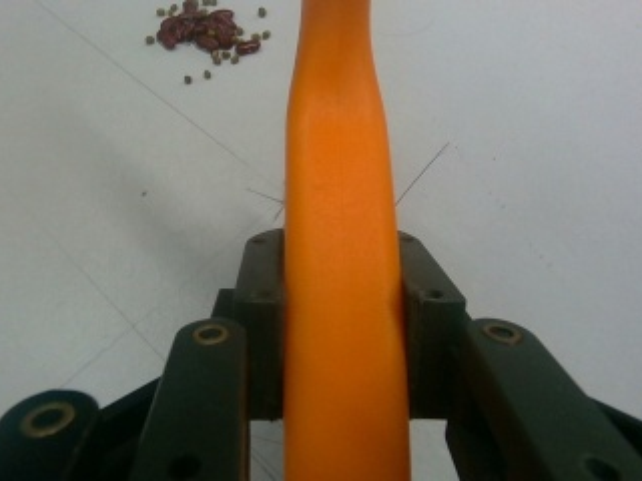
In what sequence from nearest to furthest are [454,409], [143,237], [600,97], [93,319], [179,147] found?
[454,409], [93,319], [143,237], [179,147], [600,97]

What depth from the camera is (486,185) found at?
0.228 metres

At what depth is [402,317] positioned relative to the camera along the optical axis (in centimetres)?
8.2

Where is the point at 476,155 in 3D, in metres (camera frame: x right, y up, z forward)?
(0.082, 0.045, 0.238)

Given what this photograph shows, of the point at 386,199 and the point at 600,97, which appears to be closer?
the point at 386,199

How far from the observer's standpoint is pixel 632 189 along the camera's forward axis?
23.6 centimetres

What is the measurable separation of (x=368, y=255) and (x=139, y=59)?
23.3 centimetres

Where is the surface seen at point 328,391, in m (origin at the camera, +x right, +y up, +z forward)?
(0.001, -0.026, 0.075)

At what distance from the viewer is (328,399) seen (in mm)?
75

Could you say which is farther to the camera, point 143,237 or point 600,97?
point 600,97

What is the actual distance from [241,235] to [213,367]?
14.2 cm

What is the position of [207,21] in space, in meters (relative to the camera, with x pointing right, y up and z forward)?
(-0.071, 0.137, 0.267)

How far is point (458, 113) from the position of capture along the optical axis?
0.830 feet

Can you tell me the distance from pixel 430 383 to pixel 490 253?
0.144 m

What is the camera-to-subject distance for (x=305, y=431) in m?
0.073

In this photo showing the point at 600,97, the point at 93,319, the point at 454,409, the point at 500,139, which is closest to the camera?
the point at 454,409

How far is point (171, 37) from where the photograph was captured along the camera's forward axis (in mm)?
259

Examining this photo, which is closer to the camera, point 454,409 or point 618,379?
point 454,409

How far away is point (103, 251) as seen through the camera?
0.621ft

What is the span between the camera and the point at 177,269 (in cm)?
18.9

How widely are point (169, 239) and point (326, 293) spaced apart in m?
0.134
